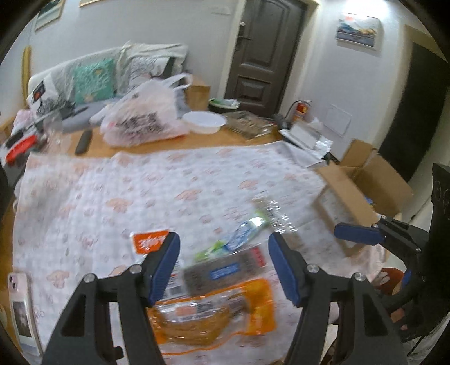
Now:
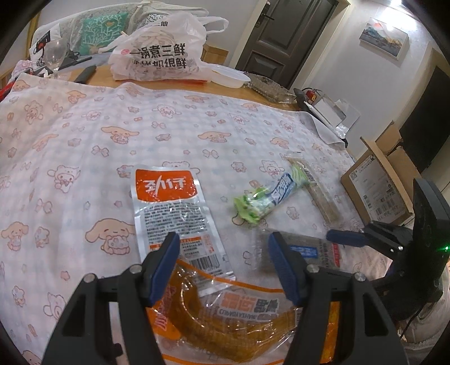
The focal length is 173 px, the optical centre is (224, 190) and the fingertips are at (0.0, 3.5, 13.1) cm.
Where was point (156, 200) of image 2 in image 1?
[148, 252]
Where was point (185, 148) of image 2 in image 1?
[165, 210]
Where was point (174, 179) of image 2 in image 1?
[158, 237]
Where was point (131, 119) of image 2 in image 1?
[126, 190]
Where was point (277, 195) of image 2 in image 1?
[234, 244]
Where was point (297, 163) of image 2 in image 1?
[263, 202]
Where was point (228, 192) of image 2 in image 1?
[196, 241]
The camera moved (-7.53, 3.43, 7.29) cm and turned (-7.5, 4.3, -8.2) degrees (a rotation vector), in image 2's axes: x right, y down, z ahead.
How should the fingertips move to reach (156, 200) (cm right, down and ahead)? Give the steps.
In image 1: (148, 252)
Lens distortion: too large to triangulate
Depth by eye ~ 14.3 cm
Right of the camera ~ -5.9 cm
Down from the camera ~ 0.9 cm
Offset = (right, down, depth) - fingertips = (-5.9, 0.9, 14.3) - (0.0, 3.5, 13.1) = (-5.9, -2.6, 1.2) cm
Between the fingers? no
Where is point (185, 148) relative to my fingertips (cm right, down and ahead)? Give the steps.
In image 1: (165, 210)
Lens distortion: too large to triangulate
Depth by eye ~ 20.4 cm
Right of the camera ~ -4.8 cm
Down from the camera ~ -5.1 cm
Offset = (right, down, depth) - fingertips = (-4.8, -5.1, 20.4) - (0.0, 3.5, 13.1) = (-4.8, -8.6, 7.3) cm
Between the fingers? no
